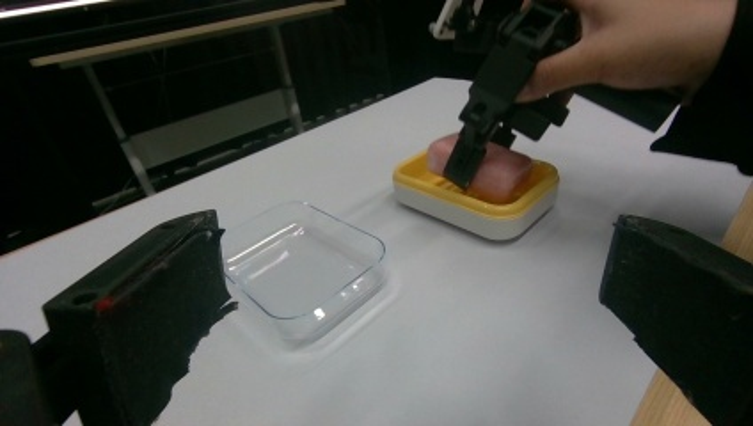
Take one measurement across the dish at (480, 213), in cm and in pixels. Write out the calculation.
True size ≈ 13.5 cm
Opposite edges: (395, 193), (553, 202)
Size in pixels = √((553 - 395)² + (202 - 193)²) = 158 px
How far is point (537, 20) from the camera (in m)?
0.23
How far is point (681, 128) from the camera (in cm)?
23.6
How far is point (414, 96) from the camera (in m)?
0.67
